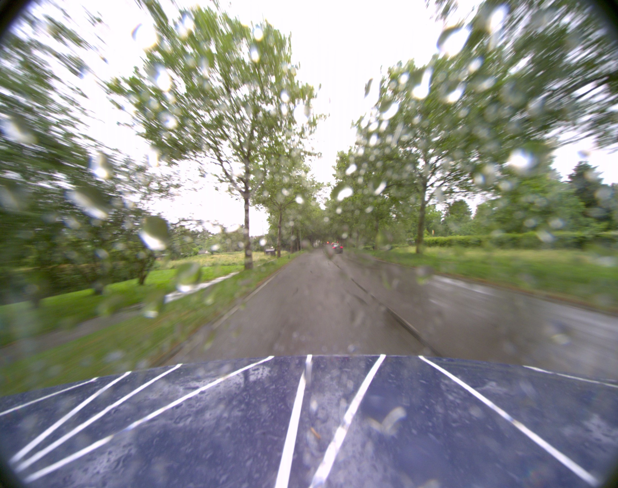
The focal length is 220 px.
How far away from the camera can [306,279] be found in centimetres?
1054

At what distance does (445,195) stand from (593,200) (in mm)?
39327

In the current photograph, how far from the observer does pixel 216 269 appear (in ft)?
95.5

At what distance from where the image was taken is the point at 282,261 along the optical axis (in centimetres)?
1989

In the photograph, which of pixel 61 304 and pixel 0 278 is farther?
pixel 0 278

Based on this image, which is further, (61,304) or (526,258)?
(526,258)

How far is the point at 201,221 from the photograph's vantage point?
693 inches

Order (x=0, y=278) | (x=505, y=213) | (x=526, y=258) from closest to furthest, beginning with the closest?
1. (x=0, y=278)
2. (x=526, y=258)
3. (x=505, y=213)

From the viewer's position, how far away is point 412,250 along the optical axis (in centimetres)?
4145

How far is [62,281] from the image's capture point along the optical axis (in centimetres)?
1738

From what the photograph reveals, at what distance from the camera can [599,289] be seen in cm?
571

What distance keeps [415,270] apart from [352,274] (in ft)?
11.5

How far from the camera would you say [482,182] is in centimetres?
1471

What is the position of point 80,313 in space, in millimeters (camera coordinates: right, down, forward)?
(-11332, 3301, 10702)

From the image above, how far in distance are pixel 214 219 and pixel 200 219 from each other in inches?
54.5

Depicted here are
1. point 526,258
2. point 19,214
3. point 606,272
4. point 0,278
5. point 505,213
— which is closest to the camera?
point 19,214

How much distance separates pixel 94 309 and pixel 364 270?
1492 cm

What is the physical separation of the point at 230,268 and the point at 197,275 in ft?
19.4

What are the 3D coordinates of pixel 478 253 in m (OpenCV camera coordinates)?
(20.52, 0.81, 26.43)

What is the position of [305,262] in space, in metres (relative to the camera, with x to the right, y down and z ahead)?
(-0.42, 1.46, 19.10)

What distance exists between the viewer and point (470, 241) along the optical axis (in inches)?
1244

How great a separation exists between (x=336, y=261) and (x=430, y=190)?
11620 mm

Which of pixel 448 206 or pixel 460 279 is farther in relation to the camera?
pixel 448 206
